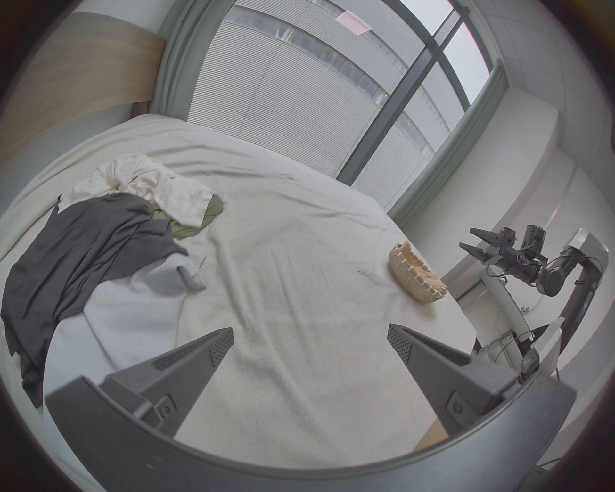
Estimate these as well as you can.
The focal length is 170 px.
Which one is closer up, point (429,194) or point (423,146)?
point (423,146)
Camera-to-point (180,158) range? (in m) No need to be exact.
0.41 m
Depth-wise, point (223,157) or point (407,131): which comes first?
point (223,157)
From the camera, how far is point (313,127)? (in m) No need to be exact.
1.10 m
